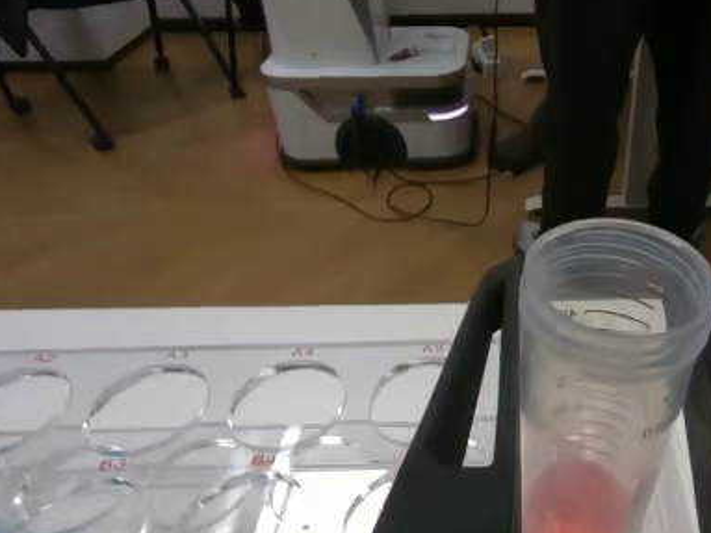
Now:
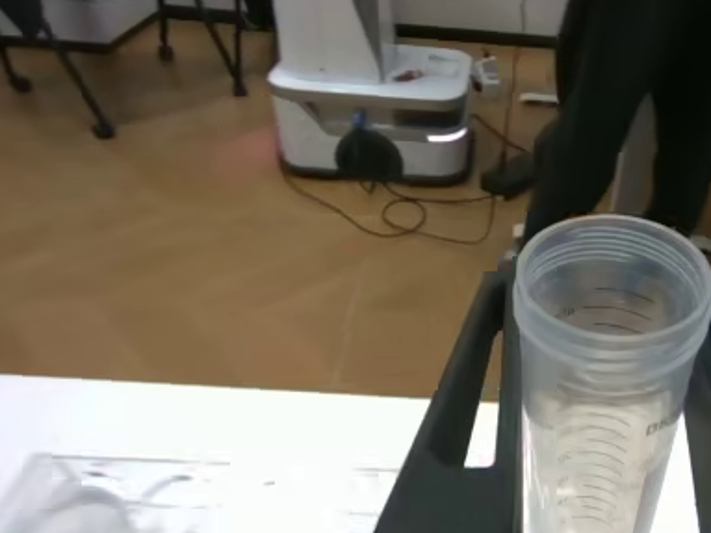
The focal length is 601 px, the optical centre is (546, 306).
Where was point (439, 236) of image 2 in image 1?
[444, 219]
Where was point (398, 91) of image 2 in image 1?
[394, 70]
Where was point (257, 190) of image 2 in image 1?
[258, 187]
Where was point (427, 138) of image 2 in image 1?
[429, 117]
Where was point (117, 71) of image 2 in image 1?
[115, 86]
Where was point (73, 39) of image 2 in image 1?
[70, 60]
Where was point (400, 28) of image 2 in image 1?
[393, 18]
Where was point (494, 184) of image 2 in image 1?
[502, 161]
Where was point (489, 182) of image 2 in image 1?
[496, 160]
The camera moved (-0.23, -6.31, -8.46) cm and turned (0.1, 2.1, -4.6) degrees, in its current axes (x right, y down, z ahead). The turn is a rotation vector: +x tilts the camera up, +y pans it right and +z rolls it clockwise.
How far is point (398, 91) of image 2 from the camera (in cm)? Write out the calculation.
In image 1: (394, 70)
Lens distortion: small
Without the rotation = (394, 70) rotated by (-0.1, -2.1, 4.6) degrees = (390, 57)
Parallax in y = 57 - 91 = -34 px
Pixels from centre = 57 - 306 = -249 px
Depth = (focal length · move down - pixels from centre · move ahead) / parallax = (601 · (-6.31) - (-249) · (-8.46)) / (-34) = (-3792.31 - 2106.54) / (-34) = -5898.85 / (-34) = 173.5 cm
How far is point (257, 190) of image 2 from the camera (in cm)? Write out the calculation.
In image 1: (258, 187)
Lens distortion: small
Without the rotation = (258, 187) rotated by (-0.1, -2.1, 4.6) degrees = (241, 162)
Parallax in y = 162 - 190 = -28 px
Pixels from centre = 162 - 306 = -144 px
Depth = (focal length · move down - pixels from centre · move ahead) / parallax = (601 · (-6.31) - (-144) · (-8.46)) / (-28) = (-3792.31 - 1218.24) / (-28) = -5010.55 / (-28) = 178.9 cm
